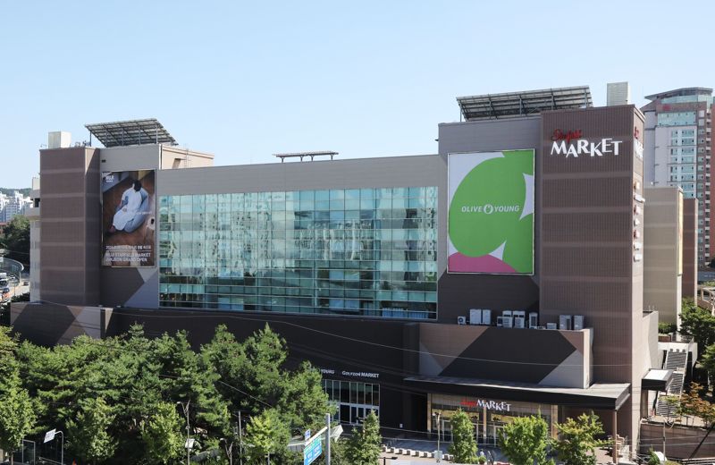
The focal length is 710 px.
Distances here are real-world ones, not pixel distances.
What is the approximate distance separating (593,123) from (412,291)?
24262 mm

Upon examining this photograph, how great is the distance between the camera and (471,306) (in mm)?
70312

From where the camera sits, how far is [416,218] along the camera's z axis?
2901 inches

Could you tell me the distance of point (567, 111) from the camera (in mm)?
65250

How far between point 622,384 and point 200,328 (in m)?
43.3

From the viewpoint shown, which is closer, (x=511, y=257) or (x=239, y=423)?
(x=239, y=423)

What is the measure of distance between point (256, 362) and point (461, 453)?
16737 millimetres

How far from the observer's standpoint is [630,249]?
63031 millimetres

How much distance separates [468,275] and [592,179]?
15005 mm

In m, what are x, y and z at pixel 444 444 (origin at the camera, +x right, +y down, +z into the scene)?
(7.97, 19.41, 65.06)

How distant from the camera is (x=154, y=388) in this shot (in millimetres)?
53188

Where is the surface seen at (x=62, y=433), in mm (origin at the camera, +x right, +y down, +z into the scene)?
(-23119, 15704, 55688)

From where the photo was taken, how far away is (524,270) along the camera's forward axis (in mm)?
67875

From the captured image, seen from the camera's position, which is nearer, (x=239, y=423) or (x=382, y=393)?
(x=239, y=423)

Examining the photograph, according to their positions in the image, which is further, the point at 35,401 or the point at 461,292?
the point at 461,292

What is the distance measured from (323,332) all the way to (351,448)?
875 inches

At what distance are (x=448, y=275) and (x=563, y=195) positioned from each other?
14.0m

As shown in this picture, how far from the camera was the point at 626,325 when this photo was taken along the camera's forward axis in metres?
63.3

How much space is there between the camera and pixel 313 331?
72.6 m

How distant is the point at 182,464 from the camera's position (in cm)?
5050

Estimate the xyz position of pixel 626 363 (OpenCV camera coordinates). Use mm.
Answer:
(23958, 11680, 63469)
